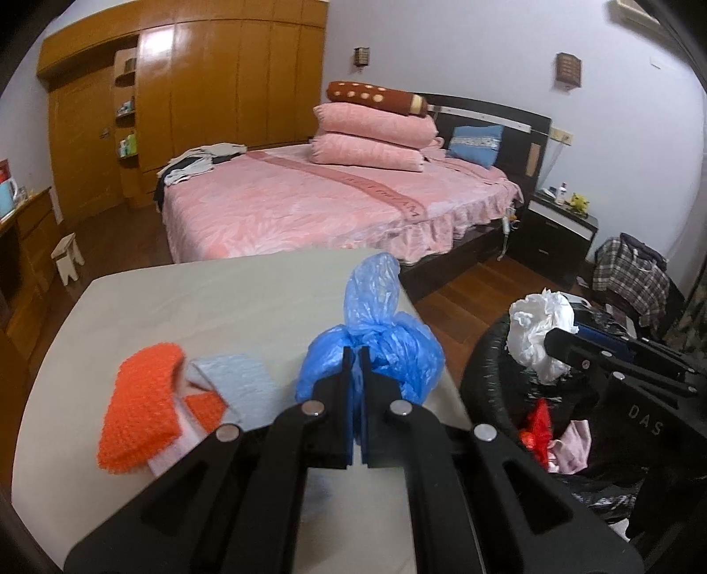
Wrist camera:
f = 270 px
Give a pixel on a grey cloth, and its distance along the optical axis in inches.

239,380, 8.9 in

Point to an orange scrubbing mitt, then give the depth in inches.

137,406, 6.0 in

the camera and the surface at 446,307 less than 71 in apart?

Yes.

